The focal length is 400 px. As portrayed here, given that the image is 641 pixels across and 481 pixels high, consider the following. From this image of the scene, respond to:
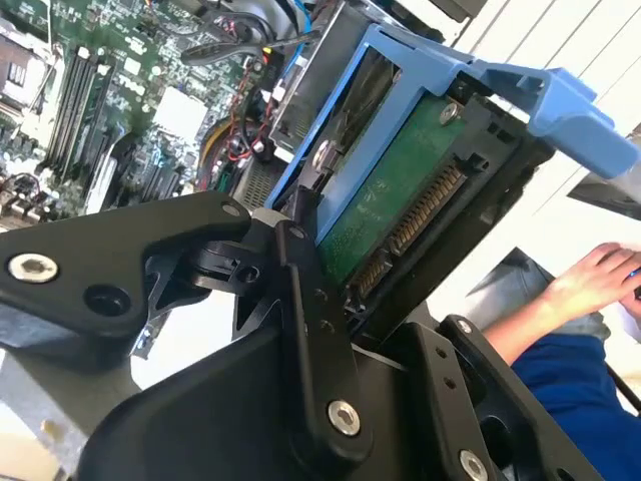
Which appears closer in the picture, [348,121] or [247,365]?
[247,365]

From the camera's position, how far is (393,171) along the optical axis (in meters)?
0.114

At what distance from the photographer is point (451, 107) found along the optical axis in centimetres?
9.9

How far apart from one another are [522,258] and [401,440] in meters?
0.829

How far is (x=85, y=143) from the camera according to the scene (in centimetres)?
42.4

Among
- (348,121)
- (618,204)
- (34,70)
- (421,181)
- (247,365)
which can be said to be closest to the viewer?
(247,365)

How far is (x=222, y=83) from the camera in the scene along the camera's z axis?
40.3cm

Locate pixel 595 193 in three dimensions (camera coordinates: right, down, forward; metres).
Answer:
(0.351, -0.057, 0.499)

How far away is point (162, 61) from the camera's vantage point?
39.2 centimetres

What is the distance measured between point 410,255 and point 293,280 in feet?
0.104

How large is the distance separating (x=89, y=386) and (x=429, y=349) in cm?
7.4

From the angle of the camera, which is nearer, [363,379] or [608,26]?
[363,379]

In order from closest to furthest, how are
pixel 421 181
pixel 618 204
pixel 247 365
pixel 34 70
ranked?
pixel 247 365 < pixel 421 181 < pixel 34 70 < pixel 618 204

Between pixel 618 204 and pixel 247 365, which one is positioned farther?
pixel 618 204

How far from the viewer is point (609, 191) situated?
1.597 feet

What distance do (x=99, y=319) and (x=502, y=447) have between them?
96mm

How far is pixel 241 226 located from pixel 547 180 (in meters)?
0.484

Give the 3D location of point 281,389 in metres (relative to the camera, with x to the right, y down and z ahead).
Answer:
(-0.007, 0.028, 0.074)

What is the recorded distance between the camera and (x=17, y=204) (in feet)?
1.509

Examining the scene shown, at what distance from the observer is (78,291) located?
0.215 feet

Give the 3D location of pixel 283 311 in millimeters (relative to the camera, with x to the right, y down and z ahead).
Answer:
(-8, 16, 89)

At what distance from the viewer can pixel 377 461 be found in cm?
7.2
